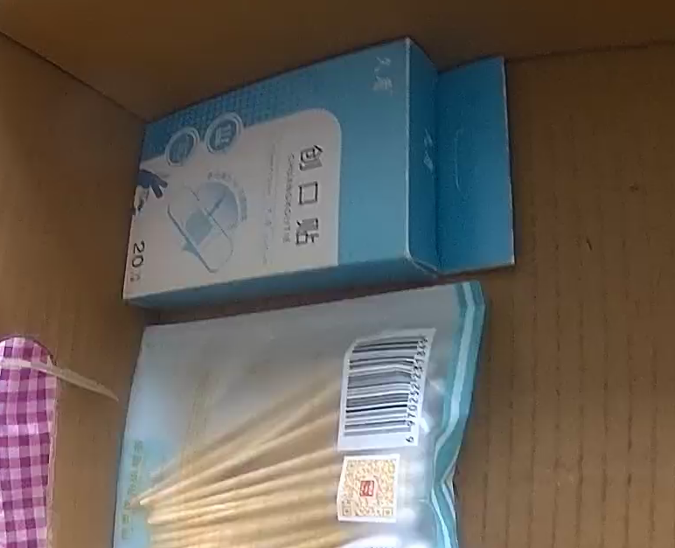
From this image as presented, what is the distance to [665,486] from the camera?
142 millimetres

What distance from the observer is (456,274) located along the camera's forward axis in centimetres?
18.8

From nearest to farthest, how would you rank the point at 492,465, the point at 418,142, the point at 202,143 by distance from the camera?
1. the point at 492,465
2. the point at 418,142
3. the point at 202,143

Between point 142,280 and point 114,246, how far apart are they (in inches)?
0.87

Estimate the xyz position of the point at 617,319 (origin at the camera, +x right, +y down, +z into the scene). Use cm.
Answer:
(7.3, 1.0, 16.2)

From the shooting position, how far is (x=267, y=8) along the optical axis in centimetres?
18.6

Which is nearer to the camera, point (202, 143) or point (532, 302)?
point (532, 302)

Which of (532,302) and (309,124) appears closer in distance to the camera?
(532,302)

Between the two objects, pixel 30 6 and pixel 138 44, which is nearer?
pixel 30 6

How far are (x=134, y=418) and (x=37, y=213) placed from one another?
3.13 inches

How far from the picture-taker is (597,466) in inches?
6.00

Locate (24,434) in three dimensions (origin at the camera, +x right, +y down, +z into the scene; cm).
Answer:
(-10.4, 4.8, 19.5)

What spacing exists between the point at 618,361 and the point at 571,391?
15 mm

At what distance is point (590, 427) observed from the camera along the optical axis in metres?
0.157

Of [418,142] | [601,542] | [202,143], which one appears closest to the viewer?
[601,542]

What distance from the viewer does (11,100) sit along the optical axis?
0.661 ft

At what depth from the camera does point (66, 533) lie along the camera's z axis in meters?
0.200

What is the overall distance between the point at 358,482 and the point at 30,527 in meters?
0.114

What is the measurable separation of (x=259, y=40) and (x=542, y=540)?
0.169m

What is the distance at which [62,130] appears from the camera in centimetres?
22.1

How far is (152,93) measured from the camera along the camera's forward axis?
9.07 inches

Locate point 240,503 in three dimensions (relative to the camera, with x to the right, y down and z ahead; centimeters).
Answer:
(-3.0, 6.8, 18.8)

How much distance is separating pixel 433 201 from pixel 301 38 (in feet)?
0.218
